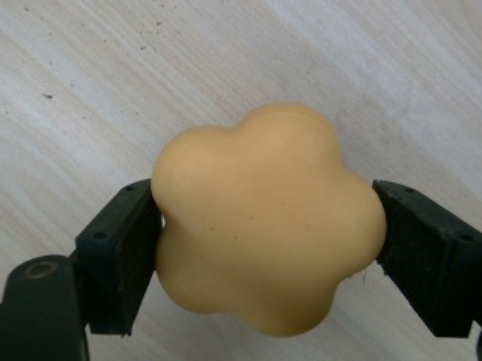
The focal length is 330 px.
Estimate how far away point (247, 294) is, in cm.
7.9
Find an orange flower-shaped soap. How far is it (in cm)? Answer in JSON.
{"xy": [274, 215], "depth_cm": 7.6}
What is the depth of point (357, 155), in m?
0.139
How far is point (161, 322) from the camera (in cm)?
14.6
